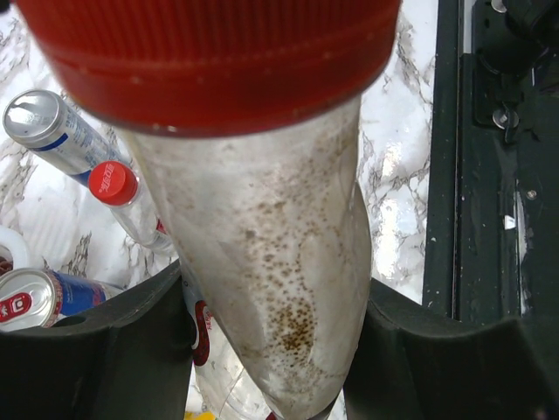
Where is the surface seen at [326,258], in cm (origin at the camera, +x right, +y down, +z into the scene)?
(0.9, 0.9, 7.0)

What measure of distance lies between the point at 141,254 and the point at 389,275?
27.4 cm

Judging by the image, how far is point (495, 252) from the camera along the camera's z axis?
1.218 ft

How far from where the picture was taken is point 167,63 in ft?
0.14

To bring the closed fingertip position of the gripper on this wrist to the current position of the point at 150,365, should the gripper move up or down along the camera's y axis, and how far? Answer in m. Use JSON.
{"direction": "down", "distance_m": 0.020}

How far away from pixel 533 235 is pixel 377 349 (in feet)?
1.29

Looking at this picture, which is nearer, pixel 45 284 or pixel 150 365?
pixel 150 365

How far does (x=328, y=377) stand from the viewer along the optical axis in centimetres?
8.6

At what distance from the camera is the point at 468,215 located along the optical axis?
38.6 cm

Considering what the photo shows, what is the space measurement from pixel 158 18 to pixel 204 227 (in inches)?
1.37

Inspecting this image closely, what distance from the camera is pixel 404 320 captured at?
7.3 centimetres

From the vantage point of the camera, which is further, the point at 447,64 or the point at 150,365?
the point at 447,64

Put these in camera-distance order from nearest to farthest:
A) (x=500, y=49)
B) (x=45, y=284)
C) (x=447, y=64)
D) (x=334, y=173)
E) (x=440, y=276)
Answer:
1. (x=334, y=173)
2. (x=45, y=284)
3. (x=440, y=276)
4. (x=500, y=49)
5. (x=447, y=64)

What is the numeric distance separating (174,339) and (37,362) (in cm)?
5.8

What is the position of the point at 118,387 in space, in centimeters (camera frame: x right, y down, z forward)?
(-3.4, 3.6, 7.0)

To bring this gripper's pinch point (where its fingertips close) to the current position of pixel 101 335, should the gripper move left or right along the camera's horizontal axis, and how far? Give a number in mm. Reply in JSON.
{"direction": "left", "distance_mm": 28}

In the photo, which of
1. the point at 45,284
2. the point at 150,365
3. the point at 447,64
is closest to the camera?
the point at 150,365

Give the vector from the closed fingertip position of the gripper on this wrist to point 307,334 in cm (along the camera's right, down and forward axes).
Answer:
(1.2, 0.8, -7.3)

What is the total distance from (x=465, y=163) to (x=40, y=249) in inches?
19.91

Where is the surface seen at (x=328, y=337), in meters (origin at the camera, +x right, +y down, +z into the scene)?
(0.011, 0.028, 0.079)

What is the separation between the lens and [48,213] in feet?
1.32

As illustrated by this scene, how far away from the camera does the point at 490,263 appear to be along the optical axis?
368mm

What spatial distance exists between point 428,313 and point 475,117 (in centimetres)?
41.7

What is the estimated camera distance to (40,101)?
0.28 metres

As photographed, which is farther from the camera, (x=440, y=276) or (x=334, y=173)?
(x=440, y=276)

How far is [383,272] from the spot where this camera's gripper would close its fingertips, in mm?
252

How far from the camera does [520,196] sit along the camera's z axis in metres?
0.39
